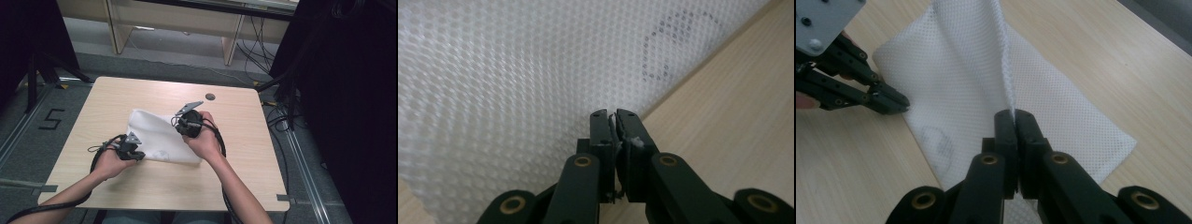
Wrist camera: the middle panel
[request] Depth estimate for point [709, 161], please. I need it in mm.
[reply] 120
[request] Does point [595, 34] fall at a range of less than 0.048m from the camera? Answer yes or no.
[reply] No.
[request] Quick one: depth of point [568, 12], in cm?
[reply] 11.0
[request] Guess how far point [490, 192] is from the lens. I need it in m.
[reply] 0.086
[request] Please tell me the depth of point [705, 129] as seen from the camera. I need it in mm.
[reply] 127
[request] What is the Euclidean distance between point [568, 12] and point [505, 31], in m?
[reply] 0.033
